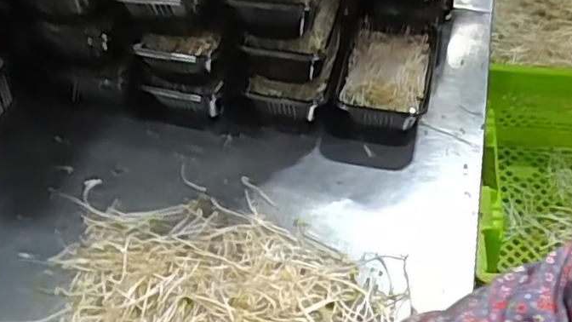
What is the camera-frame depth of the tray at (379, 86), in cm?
83.0
